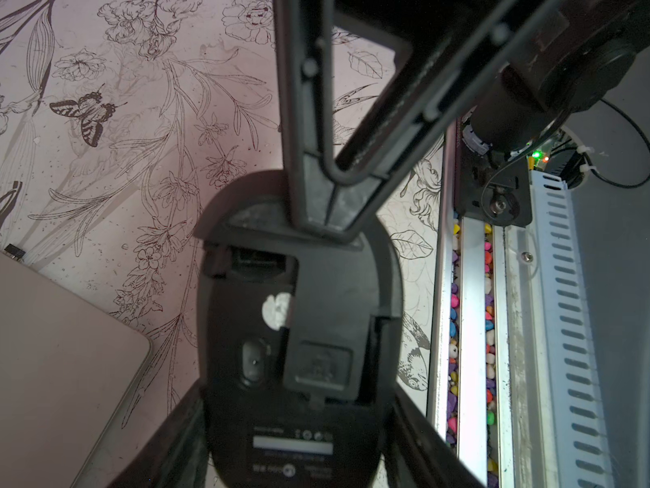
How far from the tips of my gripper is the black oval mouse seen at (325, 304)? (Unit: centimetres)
Approx. 4.3cm.
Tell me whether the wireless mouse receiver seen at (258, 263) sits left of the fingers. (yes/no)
Yes.
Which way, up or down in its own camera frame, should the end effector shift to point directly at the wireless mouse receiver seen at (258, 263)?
Up.
